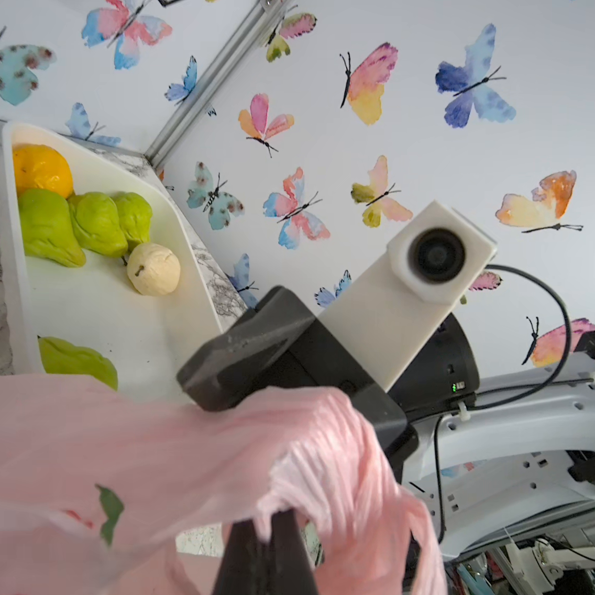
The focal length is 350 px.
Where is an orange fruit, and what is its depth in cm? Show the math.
Location: (42, 170)
Edges: (42, 145), (42, 189)
Span in the image = 189 − 145 = 44 px
Real span ≈ 4.9 cm
Depth = focal length × real span / span in the image = 350 × 4.9 / 44 = 39.0 cm
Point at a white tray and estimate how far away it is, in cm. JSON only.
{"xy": [84, 306], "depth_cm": 42.0}
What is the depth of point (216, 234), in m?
0.823
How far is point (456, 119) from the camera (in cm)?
60.7
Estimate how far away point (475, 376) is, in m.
0.227
